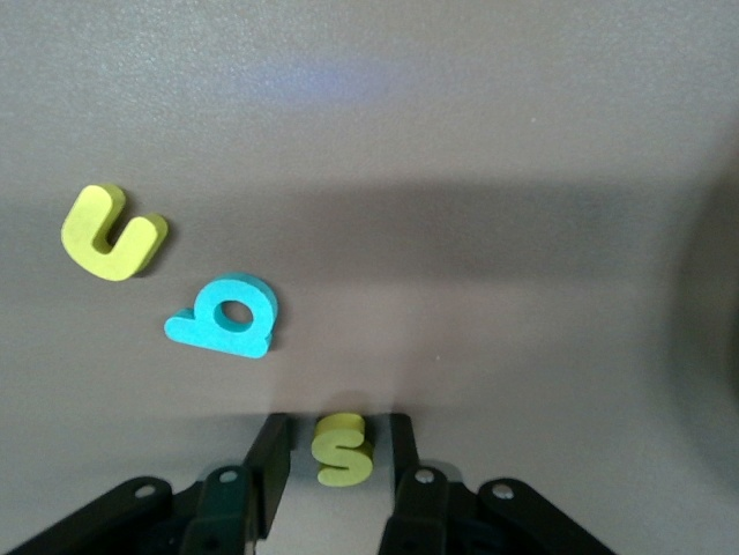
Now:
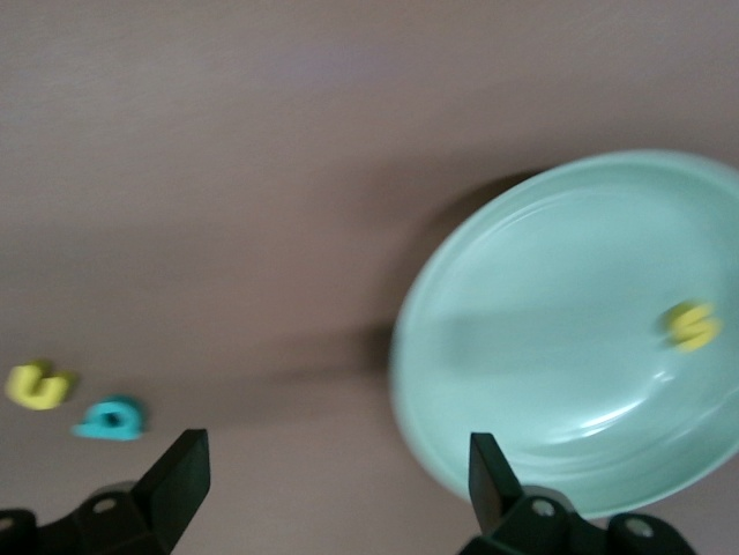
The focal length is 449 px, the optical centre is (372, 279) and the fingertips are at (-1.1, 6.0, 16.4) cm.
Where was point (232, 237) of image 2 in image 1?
out of view
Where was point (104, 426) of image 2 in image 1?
[221, 325]
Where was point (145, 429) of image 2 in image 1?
[275, 344]
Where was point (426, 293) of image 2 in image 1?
out of view
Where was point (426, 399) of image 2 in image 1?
out of view
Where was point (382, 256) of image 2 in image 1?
out of view
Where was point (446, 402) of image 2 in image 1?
out of view
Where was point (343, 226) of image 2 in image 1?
out of view
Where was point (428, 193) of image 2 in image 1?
out of view
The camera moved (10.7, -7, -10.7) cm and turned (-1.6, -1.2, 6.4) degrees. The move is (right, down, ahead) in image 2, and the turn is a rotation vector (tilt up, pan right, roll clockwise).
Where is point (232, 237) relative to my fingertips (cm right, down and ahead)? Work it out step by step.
Same point in image 1: out of view, so can't triangulate
Depth ≈ 21.9 cm
Right of the camera = (x − centre x) × depth ÷ focal length = (232 − 372) × 21.9 ÷ 449 = -6.8 cm
Down from the camera = (y − centre y) × depth ÷ focal length = (237 − 279) × 21.9 ÷ 449 = -2.0 cm
From the fingertips = (right, down, depth) − fingertips = (-6.8, -2.0, 21.9) − (-1.1, 6.0, 16.4) = (-5.7, -8.0, 5.5) cm
Between the fingers? no
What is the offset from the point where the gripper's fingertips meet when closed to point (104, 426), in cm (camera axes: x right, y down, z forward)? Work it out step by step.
Same point in image 1: (221, 325)
Lens distortion: small
Corrected for the turn = (221, 325) rotated by (1.6, 1.2, -6.4) degrees = (237, 328)
Disparity in x = 237 − 104 = 133 px
Pixels from centre = 237 − 372 = -135 px
Depth = (focal length × move right − pixels from centre × move ahead) ÷ disparity = (449 × 10.7 − (-135) × (-10.7)) ÷ 133 = (4804.3 − 1444.5) ÷ 133 = 3359.8 ÷ 133 = 25.3 cm
Right of the camera ≈ -15.3 cm
Down from the camera ≈ 8.4 cm
From the fingertips = (right, down, depth) − fingertips = (-15.3, 8.4, 25.3) − (-1.1, 6.0, 16.4) = (-14.2, 2.4, 8.9) cm
Between the fingers? no
